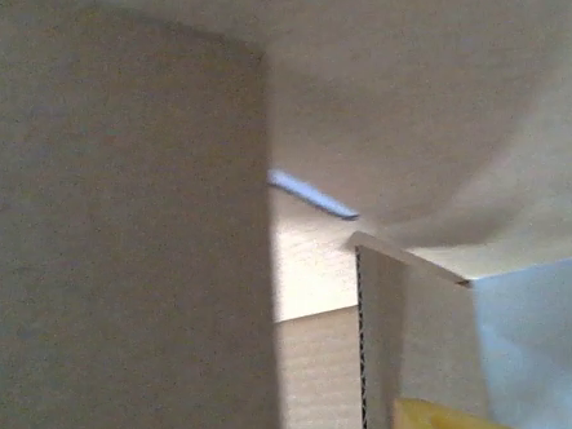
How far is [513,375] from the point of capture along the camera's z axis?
12.5 cm

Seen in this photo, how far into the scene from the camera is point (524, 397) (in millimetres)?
122

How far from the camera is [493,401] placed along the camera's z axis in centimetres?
12.6

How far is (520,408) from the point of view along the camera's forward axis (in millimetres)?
121

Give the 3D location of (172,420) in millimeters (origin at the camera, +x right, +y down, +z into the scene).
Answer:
(-12, 22, 53)

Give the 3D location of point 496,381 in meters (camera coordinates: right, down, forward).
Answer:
(0.054, 0.043, 0.127)

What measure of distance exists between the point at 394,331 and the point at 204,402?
60 millimetres

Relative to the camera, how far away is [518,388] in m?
0.123

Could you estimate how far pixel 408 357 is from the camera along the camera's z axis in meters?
0.105

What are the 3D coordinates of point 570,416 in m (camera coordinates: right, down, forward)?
(0.066, 0.047, 0.114)

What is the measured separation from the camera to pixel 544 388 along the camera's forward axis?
4.70 inches

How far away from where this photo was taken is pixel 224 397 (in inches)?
2.20

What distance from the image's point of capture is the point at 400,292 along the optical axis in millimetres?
110
